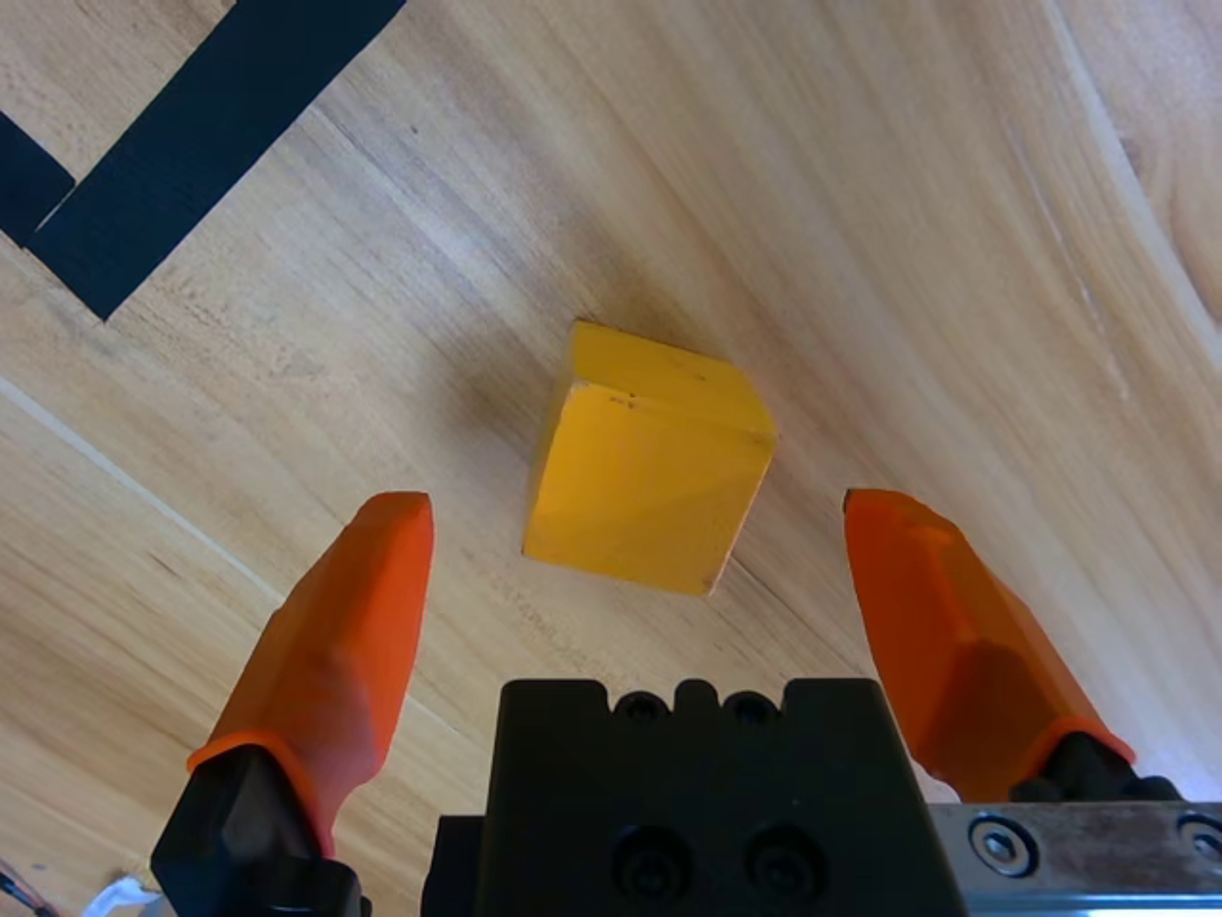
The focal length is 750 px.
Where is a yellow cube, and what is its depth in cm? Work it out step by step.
Pixel: (648, 457)
Endpoints: (544, 435), (756, 494)
Span in the image = √((756 - 544)² + (494 - 435)²) = 220 px
Real span ≈ 4.1 cm
Distance = focal length × real span / span in the image = 750 × 4.1 / 220 = 14.0 cm
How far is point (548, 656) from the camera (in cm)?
20.7
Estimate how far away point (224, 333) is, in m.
0.164
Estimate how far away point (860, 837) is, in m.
0.066
